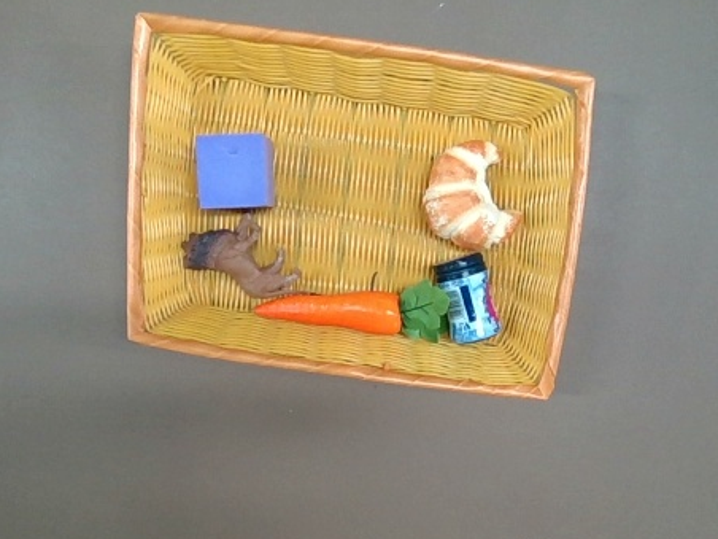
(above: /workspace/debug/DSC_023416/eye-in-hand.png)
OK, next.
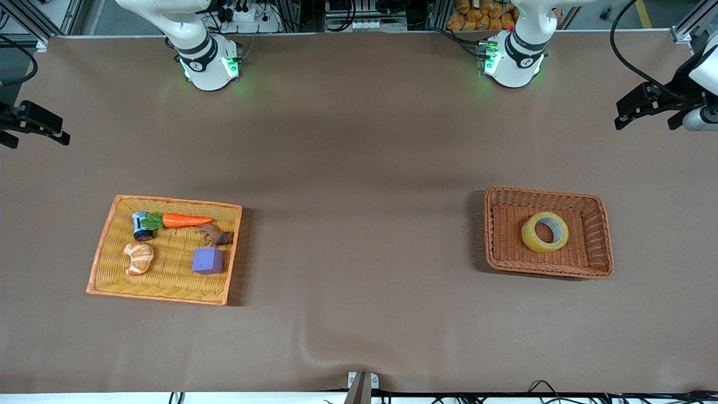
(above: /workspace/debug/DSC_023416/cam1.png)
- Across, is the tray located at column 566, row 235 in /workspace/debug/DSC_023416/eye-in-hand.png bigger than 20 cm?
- Yes.
